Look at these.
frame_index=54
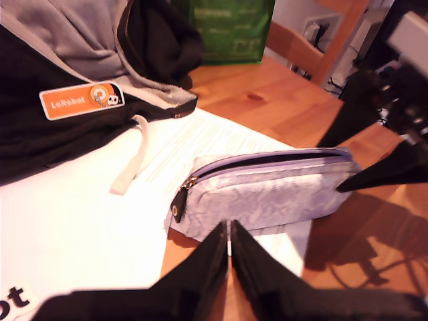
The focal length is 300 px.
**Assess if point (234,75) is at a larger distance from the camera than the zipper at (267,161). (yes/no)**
yes

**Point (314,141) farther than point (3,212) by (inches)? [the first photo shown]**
approx. 7.2 in

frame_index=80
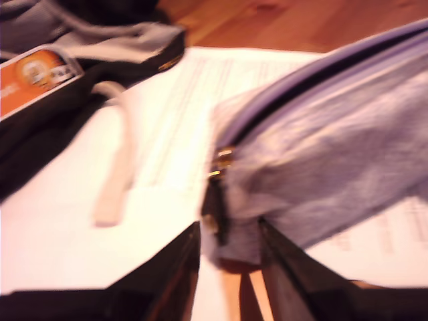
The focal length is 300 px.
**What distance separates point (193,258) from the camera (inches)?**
approx. 4.4 in

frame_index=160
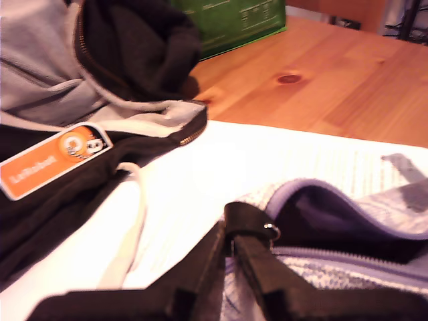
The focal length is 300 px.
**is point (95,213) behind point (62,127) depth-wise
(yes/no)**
no

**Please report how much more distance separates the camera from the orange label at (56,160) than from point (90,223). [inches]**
approx. 1.5 in

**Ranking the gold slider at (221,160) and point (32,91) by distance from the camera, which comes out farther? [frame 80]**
point (32,91)

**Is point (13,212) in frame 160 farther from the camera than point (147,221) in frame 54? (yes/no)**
no

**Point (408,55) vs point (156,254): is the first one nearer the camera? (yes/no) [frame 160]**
no

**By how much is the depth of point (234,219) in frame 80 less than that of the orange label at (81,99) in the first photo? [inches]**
10.4 in

